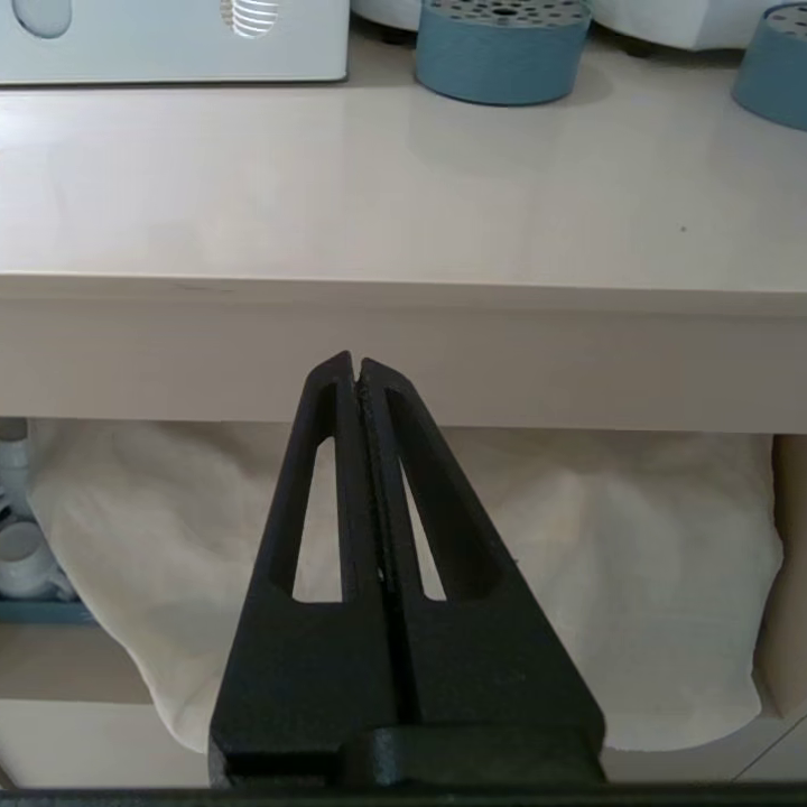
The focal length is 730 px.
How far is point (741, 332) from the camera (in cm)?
36.2
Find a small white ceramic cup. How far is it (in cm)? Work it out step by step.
Position in the image: (26, 573)
Endpoints: (2, 531), (40, 598)
Span in the image = sqrt((40 - 2)**2 + (598 - 531)**2) = 77 px
Real span ~ 7.7 cm
Distance = focal length * real span / span in the image = 730 * 7.7 / 77 = 73.0 cm
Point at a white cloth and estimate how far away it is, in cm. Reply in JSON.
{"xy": [629, 511], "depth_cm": 63.0}
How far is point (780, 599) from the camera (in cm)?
69.2
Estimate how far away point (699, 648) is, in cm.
68.1
